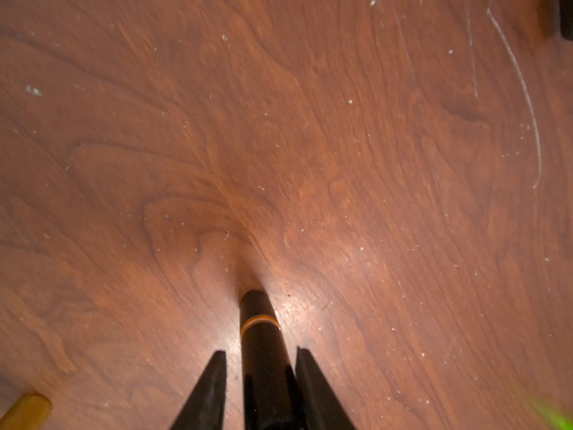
which is deeper the wooden table located at (260, 148) or the spot at pixel (473, 374) the spot at pixel (473, 374)
Need depth of the spot at pixel (346, 282) from the camera. approx. 6.4 in
is the spot at pixel (391, 161) behind the spot at pixel (336, 407) depth-wise
(Y/N) Y
Compute the norm of the vector from the spot at pixel (473, 374) to the wooden table located at (260, 148). approx. 9.5 in
